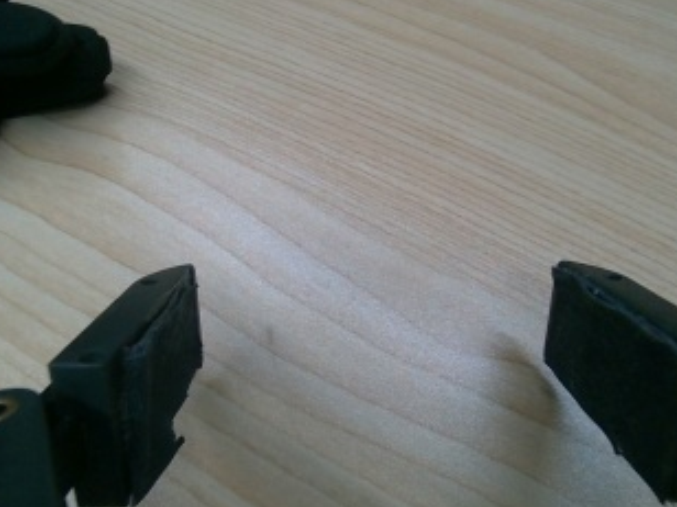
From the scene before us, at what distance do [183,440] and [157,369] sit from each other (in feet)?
0.122

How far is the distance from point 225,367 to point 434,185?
0.075 m

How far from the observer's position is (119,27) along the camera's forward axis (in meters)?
0.173

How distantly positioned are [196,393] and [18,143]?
0.322 feet

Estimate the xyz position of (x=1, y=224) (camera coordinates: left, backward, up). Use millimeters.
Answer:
(91, -126, 8)

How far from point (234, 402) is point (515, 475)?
0.061 metres

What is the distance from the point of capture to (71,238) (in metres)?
0.124

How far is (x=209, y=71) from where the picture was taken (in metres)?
0.160

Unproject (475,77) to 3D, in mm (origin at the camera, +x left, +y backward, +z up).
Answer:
(-46, -160, 59)

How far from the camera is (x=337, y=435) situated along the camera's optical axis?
0.101 m

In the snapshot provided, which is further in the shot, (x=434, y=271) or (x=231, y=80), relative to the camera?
(x=231, y=80)

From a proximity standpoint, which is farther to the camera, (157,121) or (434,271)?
(157,121)

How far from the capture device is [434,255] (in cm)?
12.4

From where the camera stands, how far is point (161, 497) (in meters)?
0.094

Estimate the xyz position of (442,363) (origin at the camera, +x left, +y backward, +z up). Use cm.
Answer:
(-2.4, -11.0, -2.5)

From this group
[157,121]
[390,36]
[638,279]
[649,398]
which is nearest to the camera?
[649,398]

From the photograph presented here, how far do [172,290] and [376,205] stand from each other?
6.9 centimetres

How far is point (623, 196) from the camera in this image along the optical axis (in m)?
0.136

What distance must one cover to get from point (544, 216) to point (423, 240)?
35 mm

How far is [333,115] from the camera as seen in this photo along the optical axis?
150 mm

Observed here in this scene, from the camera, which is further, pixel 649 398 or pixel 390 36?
pixel 390 36

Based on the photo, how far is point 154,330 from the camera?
0.068 meters

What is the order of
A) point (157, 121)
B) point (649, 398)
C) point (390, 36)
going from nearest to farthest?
point (649, 398), point (157, 121), point (390, 36)
